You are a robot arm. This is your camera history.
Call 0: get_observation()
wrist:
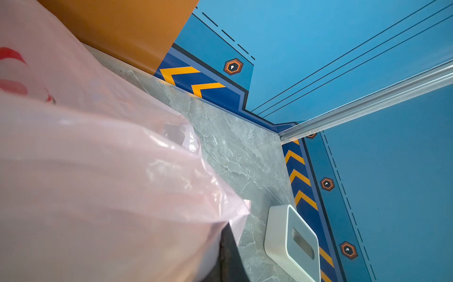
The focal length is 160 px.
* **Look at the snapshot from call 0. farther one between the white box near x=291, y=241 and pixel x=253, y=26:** white box near x=291, y=241
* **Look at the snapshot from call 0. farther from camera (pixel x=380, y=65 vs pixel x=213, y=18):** pixel x=380, y=65
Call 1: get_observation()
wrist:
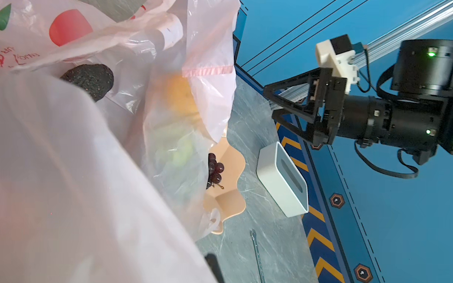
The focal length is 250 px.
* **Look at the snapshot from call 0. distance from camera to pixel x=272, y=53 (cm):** 35.1
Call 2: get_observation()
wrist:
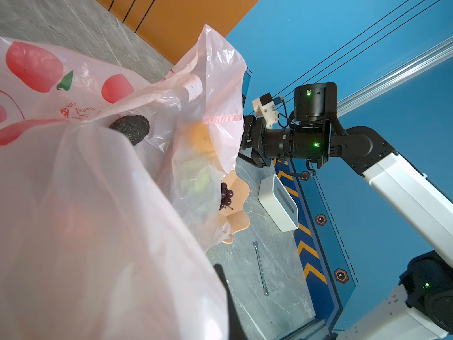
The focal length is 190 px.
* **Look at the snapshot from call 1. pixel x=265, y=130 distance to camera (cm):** 88.4
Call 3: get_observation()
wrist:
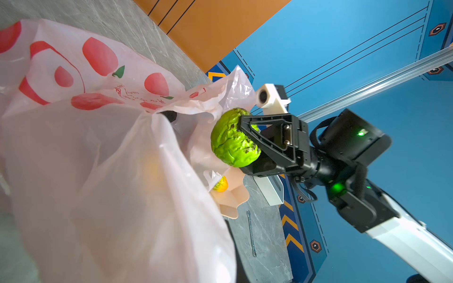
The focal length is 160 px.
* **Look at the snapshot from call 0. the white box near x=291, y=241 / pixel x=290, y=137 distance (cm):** 42.0
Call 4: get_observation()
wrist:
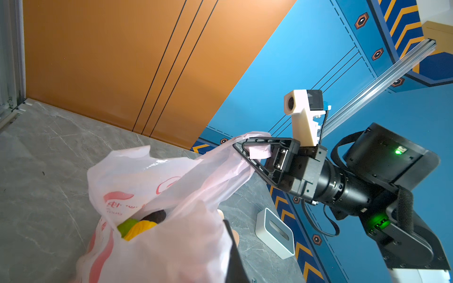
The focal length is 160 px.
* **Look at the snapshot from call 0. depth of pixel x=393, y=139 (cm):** 48.8
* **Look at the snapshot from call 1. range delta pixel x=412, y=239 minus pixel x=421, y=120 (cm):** 41.6
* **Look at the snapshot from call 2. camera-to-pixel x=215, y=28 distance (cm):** 55.9
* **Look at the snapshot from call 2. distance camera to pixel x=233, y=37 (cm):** 59.8
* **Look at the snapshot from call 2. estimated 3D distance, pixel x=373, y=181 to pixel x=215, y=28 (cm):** 54.5
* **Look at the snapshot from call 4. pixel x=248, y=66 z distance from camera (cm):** 58.9
